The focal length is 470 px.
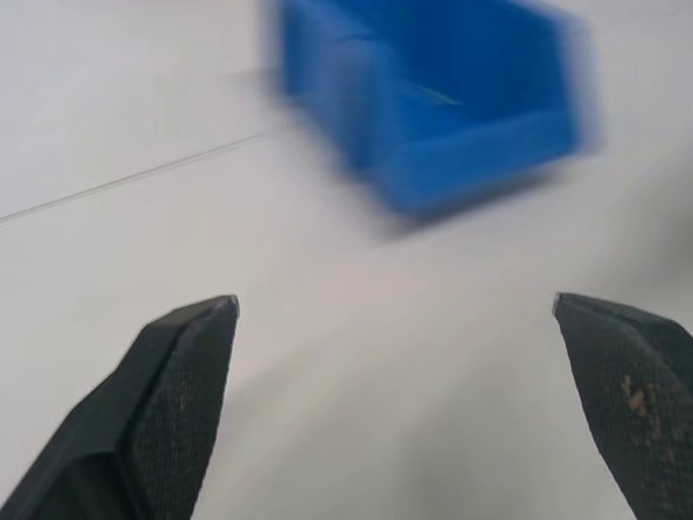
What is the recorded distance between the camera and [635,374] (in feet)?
0.234

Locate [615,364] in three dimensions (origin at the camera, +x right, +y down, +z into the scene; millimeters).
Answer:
(46, 18, 77)

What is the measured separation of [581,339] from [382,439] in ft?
0.257

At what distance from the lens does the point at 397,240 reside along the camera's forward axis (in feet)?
0.694

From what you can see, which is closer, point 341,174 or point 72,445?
point 72,445

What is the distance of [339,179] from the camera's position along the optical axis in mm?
239

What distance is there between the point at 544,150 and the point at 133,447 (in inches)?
9.33

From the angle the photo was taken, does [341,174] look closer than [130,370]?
No

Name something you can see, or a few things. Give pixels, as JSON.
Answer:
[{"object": "bin", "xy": [435, 95]}]

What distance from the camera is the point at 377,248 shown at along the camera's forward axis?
0.682 feet

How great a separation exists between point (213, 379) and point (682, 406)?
2.94 inches

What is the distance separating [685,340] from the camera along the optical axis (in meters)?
0.070

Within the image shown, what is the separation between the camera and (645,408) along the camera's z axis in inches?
2.74

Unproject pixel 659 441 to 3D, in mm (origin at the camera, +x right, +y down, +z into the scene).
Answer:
(47, 27, 67)

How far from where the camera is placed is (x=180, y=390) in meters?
0.071

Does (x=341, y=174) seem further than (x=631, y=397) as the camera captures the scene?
Yes

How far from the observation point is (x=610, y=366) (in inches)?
3.13

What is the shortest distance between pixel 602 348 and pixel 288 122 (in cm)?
22.8
